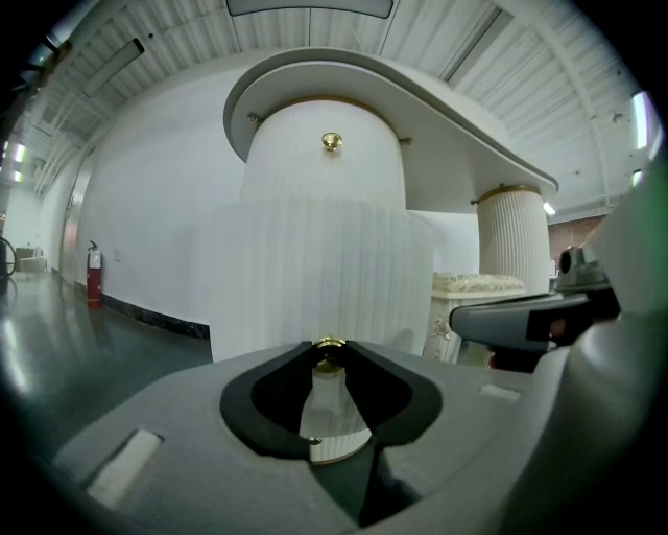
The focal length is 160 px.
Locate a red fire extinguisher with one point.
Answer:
[95, 274]

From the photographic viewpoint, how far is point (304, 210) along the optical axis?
11.2 cm

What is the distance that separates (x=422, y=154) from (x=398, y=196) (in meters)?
0.236

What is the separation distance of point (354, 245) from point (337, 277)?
0.086 feet

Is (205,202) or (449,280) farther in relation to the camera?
(205,202)

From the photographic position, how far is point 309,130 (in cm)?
18.5

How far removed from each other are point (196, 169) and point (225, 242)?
100.4 cm

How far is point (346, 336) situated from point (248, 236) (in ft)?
0.356

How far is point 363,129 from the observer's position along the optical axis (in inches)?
8.01

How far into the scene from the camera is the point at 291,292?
0.371 ft

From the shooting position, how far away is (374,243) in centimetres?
11.4

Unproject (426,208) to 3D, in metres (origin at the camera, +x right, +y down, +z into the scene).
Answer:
(0.446, -0.271, 0.662)

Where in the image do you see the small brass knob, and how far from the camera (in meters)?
(330, 343), 0.101 meters

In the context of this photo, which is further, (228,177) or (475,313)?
(228,177)

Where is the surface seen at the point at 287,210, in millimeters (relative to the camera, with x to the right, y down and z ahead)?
(-34, -41, 113)

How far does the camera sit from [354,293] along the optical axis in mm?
113

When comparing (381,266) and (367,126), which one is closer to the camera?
(381,266)

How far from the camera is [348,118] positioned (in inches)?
7.68

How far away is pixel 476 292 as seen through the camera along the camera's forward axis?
0.238 meters
